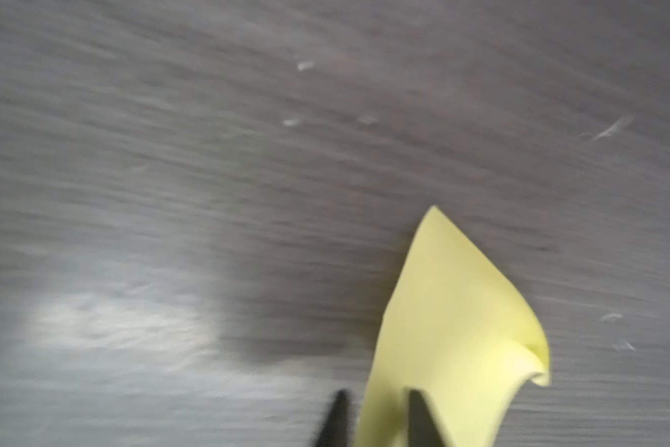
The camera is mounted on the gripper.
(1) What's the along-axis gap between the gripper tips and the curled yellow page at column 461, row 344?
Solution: 0.8 in
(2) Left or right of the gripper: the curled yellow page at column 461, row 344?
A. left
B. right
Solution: B
